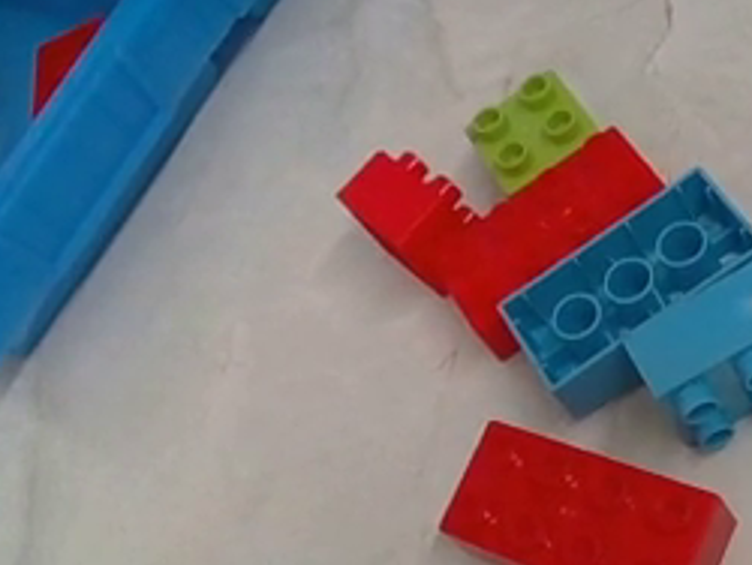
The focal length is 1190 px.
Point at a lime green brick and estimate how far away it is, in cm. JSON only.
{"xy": [536, 127], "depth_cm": 33.8}
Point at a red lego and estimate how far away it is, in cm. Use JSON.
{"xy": [618, 533], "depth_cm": 27.2}
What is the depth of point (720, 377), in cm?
27.3
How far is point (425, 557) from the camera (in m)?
0.31
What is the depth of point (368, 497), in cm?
32.8
